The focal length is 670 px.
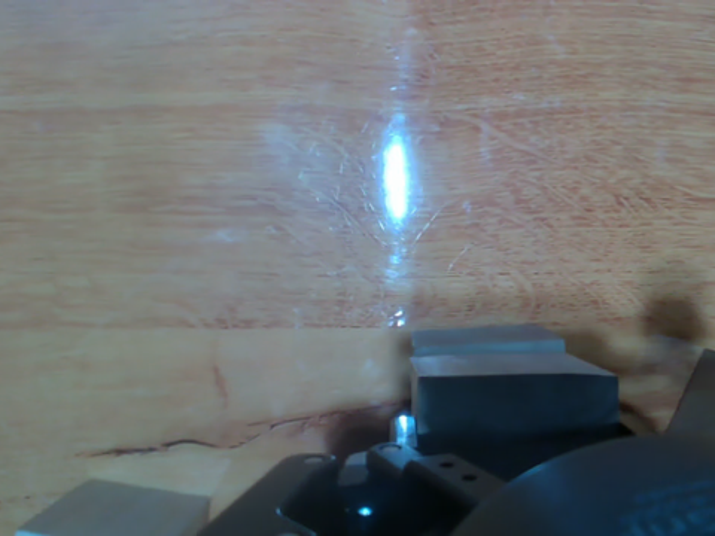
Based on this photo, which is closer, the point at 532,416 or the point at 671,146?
the point at 532,416

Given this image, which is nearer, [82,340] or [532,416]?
[532,416]

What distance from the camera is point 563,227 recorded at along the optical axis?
309mm

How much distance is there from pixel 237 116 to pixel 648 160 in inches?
7.55

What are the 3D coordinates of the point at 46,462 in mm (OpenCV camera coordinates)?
(-144, 91, 324)

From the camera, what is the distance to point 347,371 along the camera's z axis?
0.316 m

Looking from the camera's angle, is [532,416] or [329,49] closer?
[532,416]

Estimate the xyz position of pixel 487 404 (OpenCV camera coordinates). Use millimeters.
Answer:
(36, 38, 186)

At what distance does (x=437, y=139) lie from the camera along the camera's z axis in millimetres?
311

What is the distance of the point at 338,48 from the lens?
31.3 cm

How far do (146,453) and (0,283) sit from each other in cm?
10.4

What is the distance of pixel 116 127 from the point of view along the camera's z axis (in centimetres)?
31.9

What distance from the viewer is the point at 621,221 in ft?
1.008

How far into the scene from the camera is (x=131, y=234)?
320 mm

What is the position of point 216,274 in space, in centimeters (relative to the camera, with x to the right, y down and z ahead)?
(-6.5, 0.3, 31.9)

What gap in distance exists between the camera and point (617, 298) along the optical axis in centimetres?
30.8

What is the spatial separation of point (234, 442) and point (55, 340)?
9.6 centimetres

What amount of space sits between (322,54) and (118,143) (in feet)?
0.338

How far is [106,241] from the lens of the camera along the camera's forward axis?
32.1 cm

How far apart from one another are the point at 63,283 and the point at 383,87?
17.4cm

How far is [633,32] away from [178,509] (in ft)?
0.979
